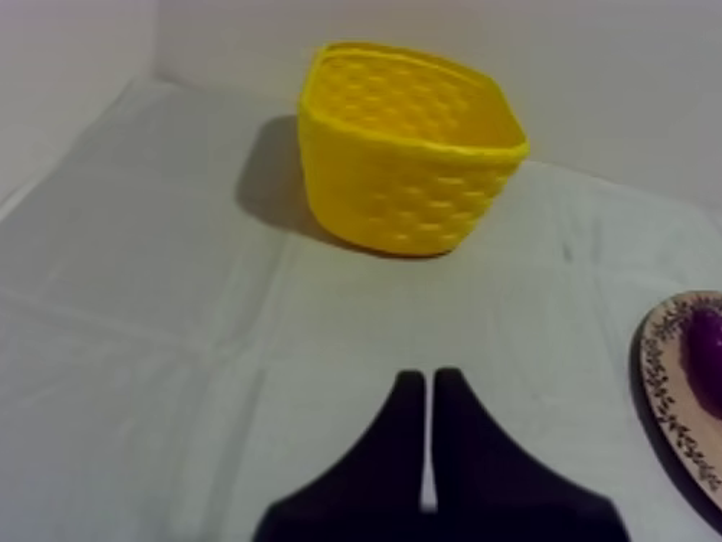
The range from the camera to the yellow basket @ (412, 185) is 42 centimetres.
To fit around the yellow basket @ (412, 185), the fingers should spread 17 centimetres.
